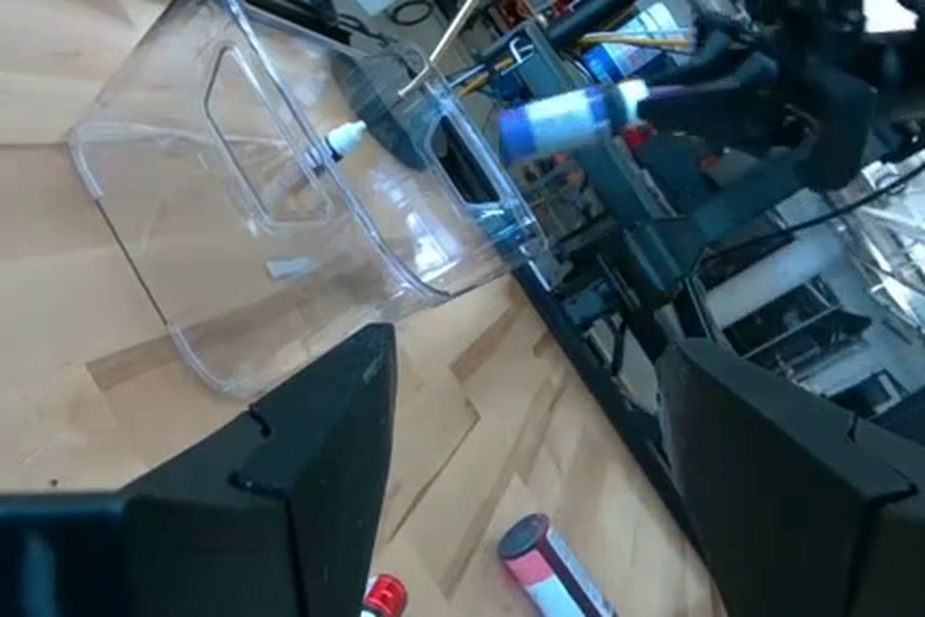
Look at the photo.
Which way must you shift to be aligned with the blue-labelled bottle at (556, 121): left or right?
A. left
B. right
B. right

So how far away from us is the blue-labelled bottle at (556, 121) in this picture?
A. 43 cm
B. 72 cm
A. 43 cm

